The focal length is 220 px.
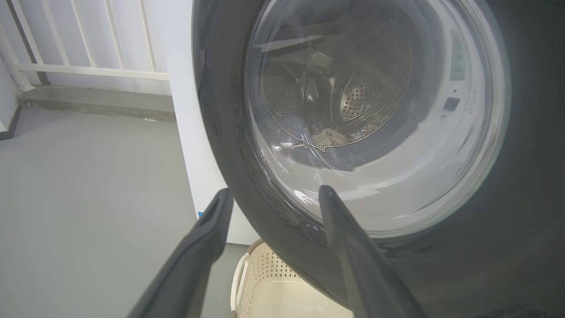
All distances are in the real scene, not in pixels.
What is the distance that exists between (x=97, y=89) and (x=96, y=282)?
1.20m

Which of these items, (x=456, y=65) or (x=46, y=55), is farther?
(x=46, y=55)

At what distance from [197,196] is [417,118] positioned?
1.587 feet

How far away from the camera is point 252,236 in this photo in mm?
554

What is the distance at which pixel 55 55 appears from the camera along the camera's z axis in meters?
1.07

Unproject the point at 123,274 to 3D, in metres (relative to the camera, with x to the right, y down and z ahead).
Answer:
(-0.389, 0.296, 0.507)

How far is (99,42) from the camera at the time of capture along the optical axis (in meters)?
1.03

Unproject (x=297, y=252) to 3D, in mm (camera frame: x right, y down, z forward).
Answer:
(22, 148, 320)

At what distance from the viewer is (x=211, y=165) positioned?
446mm

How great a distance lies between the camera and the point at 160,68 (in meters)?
1.08

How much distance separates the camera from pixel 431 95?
36.6cm

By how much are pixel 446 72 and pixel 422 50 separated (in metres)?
0.06

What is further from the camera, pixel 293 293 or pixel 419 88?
pixel 293 293

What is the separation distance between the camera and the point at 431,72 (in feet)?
1.13

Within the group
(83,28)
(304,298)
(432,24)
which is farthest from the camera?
(83,28)

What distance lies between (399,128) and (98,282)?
0.75 metres

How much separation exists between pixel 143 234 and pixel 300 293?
46.8 centimetres

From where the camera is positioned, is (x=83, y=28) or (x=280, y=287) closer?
(x=280, y=287)

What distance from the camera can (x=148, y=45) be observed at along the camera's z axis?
102.0 centimetres

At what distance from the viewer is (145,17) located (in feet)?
3.10

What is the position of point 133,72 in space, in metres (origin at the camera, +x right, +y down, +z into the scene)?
(-0.788, -0.434, 1.112)

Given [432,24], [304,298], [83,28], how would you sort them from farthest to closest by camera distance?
[83,28] → [304,298] → [432,24]

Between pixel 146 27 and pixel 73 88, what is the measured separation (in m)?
0.70
